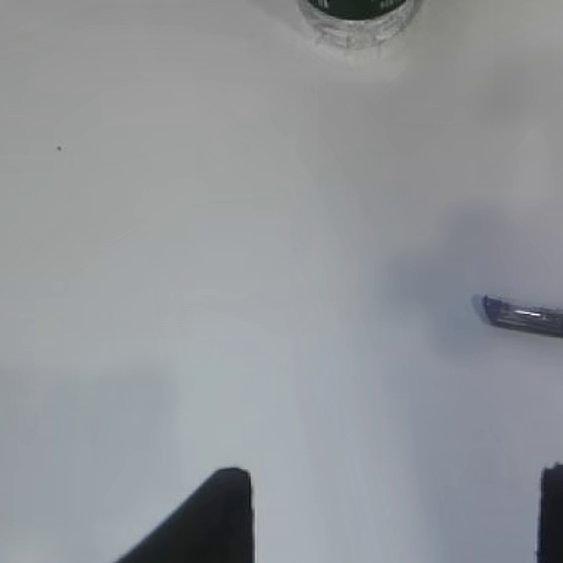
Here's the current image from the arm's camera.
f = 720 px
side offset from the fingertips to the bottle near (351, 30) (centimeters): left: 2
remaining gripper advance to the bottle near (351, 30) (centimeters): 27
